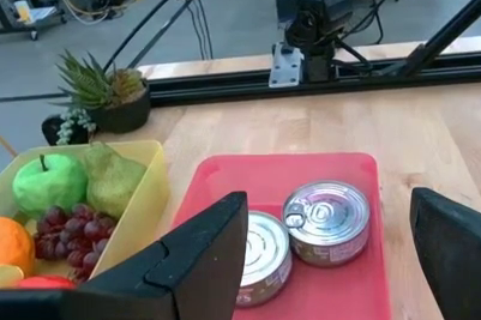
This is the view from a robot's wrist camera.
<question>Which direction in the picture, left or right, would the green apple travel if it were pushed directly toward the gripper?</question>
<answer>right</answer>
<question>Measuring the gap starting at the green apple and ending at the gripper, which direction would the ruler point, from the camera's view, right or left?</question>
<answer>right</answer>
